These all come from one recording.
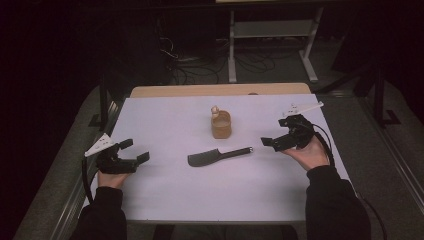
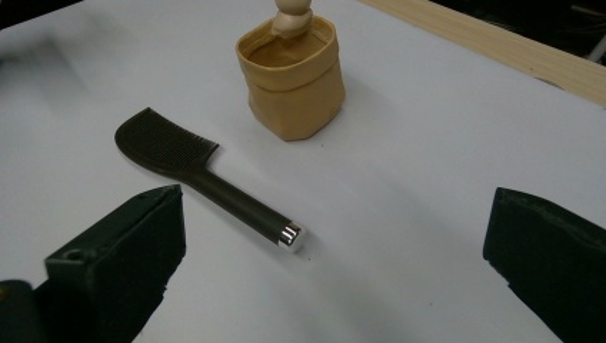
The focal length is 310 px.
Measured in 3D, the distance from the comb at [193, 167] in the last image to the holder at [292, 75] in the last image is 109 millimeters.
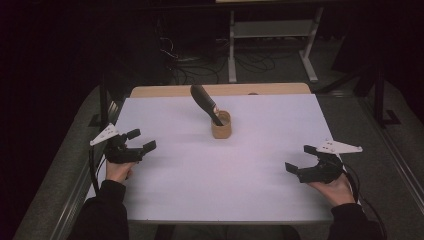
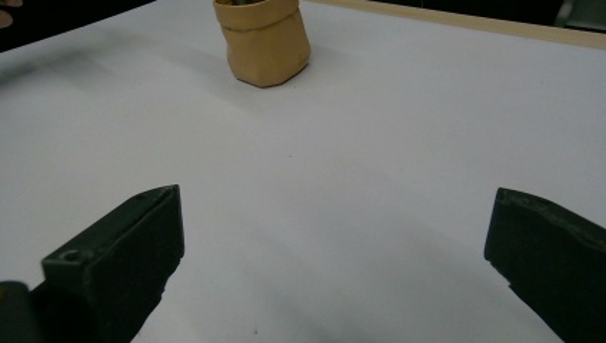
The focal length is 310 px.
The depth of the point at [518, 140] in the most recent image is 211 millimeters.
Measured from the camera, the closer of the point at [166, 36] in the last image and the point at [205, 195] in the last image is the point at [205, 195] in the last image.
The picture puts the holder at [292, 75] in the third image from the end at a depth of 216 millimeters.
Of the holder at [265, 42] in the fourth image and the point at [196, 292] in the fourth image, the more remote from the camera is the holder at [265, 42] in the fourth image.
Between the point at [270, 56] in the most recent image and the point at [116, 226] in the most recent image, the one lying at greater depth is the point at [270, 56] in the most recent image.
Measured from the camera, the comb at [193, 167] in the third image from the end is 251 millimeters away.
